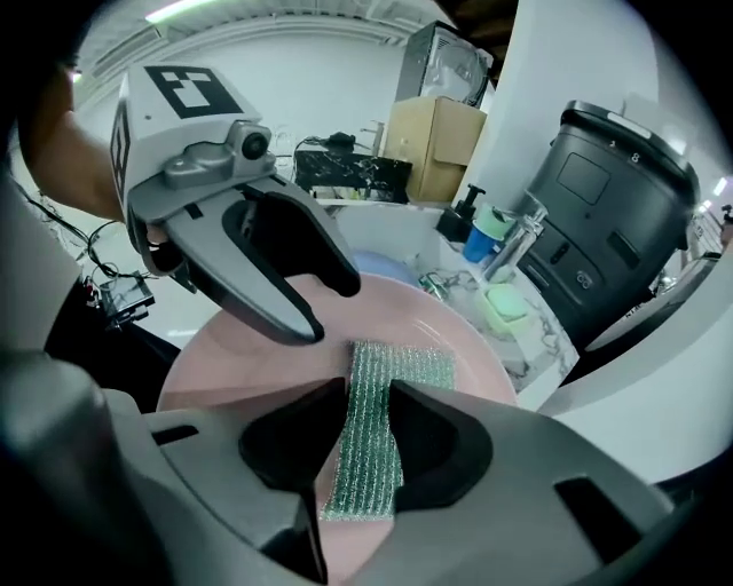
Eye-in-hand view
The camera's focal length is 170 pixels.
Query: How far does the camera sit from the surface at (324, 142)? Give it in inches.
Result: Approximately 30.2 in.
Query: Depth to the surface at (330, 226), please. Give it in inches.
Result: Maybe 5.0 in.
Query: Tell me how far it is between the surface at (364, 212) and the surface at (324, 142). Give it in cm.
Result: They're about 81.2 cm apart.
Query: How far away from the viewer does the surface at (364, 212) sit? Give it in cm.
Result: Close to 35.7 cm.
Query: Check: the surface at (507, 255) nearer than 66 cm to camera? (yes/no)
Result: Yes
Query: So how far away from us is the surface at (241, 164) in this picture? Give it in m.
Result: It's 0.078 m away.
